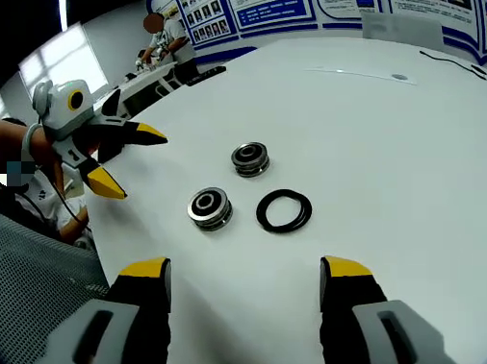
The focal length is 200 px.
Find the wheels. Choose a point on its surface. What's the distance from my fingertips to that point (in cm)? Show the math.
Where the fingertips would meet: pixel (251, 257), depth ≈ 12.5 cm
Wheels: pixel (209, 206), depth ≈ 17.9 cm
Ahead = object depth - fingertip depth = 17.9 - 12.5 = 5.4 cm
Right of the fingertips ≈ -3.7 cm
Down from the fingertips ≈ -2.3 cm
Straight-line distance = √(ahead² + right² + down²) = √(5.4² + (-3.7)² + (-2.3)²) = 6.9 cm
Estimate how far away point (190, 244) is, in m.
0.175
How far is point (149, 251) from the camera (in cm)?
17.8
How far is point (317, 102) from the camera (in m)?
0.315
